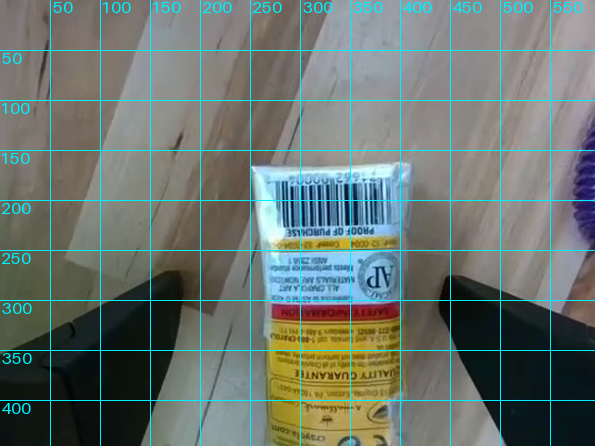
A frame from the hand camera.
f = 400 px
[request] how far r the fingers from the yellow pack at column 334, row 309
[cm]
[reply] 2.6 centimetres
